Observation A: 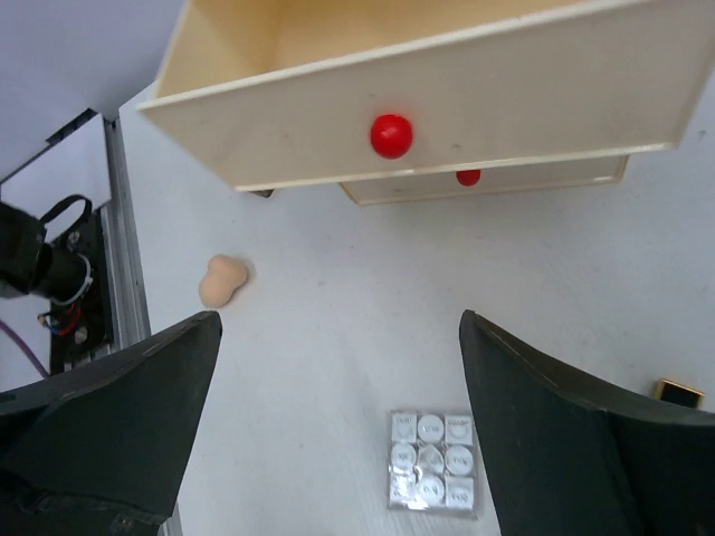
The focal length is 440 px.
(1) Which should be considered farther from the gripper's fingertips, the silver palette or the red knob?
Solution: The silver palette.
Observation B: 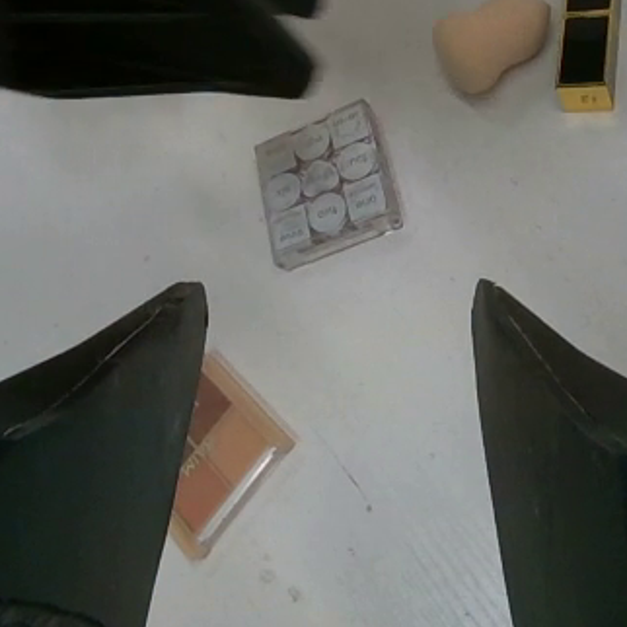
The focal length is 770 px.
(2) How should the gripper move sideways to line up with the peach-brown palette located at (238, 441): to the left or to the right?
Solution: Left.
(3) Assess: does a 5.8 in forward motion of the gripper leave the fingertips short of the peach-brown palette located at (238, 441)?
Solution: Nope.
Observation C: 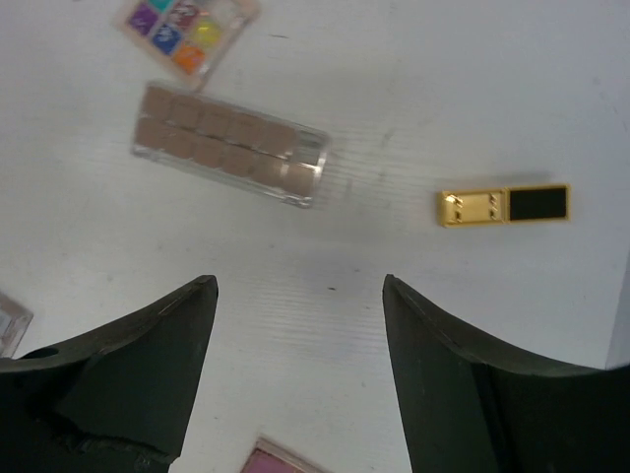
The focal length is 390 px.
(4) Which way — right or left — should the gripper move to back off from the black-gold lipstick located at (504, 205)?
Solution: Left.
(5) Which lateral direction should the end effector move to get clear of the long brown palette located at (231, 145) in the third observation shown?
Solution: Right.
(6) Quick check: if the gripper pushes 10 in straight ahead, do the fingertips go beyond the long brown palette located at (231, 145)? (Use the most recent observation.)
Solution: Yep.
